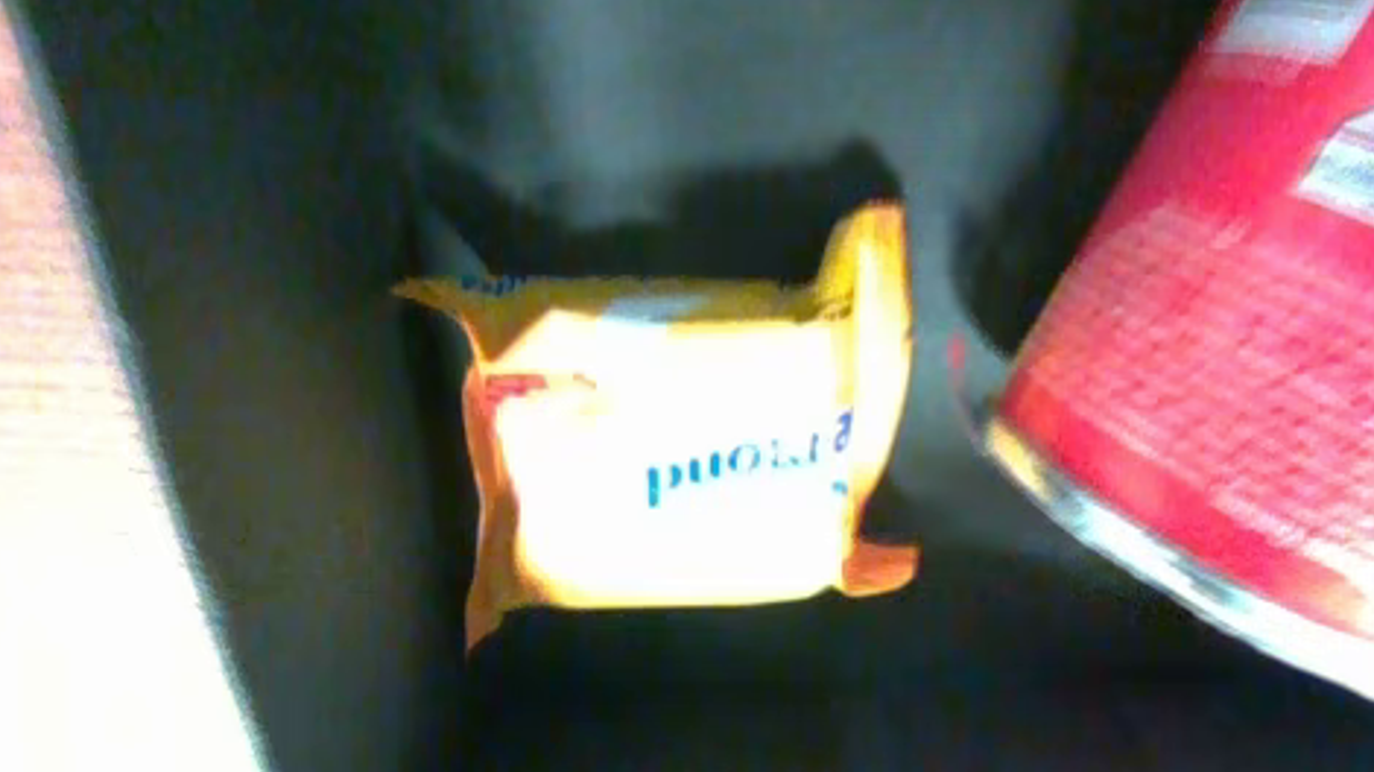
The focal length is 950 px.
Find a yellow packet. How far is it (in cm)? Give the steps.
Position in the image: (682, 402)
Edges: (475, 465), (905, 394)
Apparent span = √((905 - 475)² + (465 - 394)²) = 436 px
True span ≈ 6.6 cm
Depth = focal length × true span / apparent span = 950 × 6.6 / 436 = 14.4 cm
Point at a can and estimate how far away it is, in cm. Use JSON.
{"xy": [1331, 413], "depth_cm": 9.5}
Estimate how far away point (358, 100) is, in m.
0.133
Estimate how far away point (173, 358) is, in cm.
8.9
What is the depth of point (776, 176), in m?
0.149
